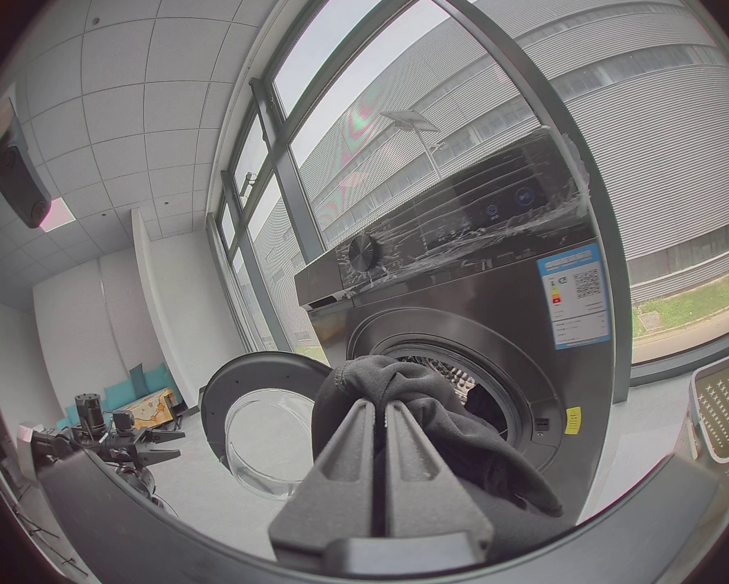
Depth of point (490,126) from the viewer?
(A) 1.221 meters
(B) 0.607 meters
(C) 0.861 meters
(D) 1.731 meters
B
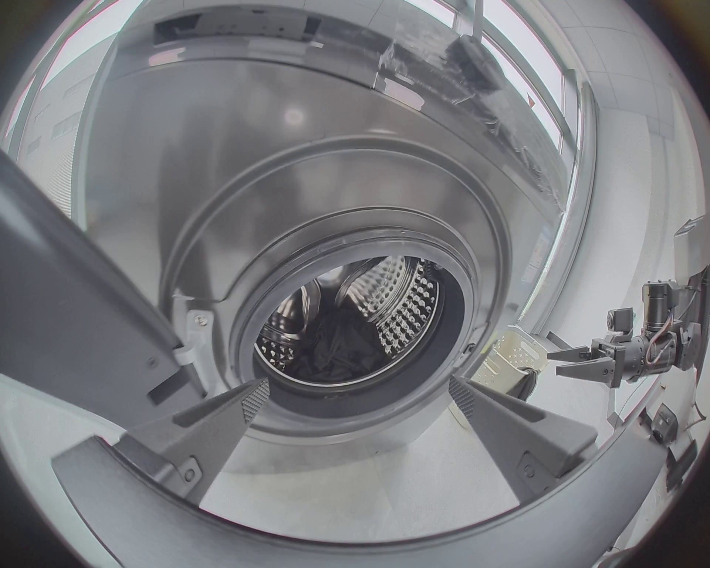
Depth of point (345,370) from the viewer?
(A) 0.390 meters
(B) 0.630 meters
A
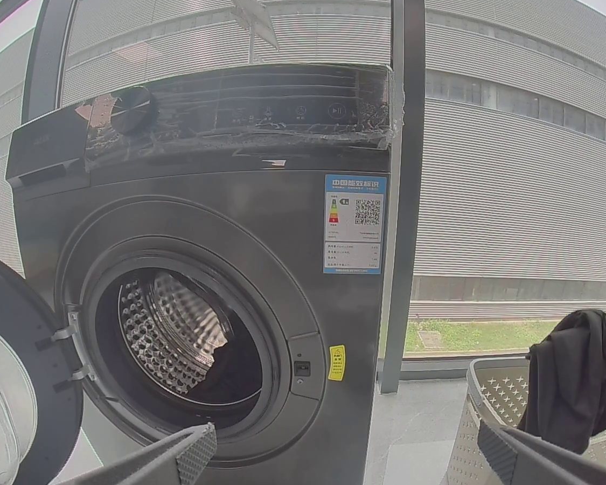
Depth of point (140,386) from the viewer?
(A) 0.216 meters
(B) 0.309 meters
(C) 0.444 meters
C
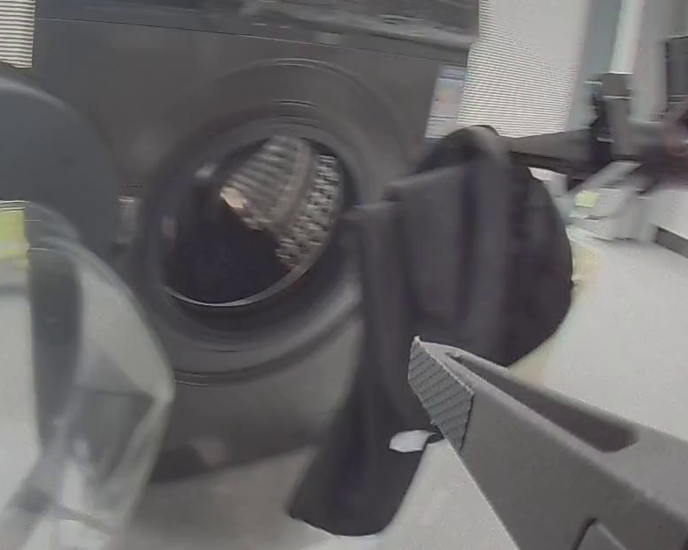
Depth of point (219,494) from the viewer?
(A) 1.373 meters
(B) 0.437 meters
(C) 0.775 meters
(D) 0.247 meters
C
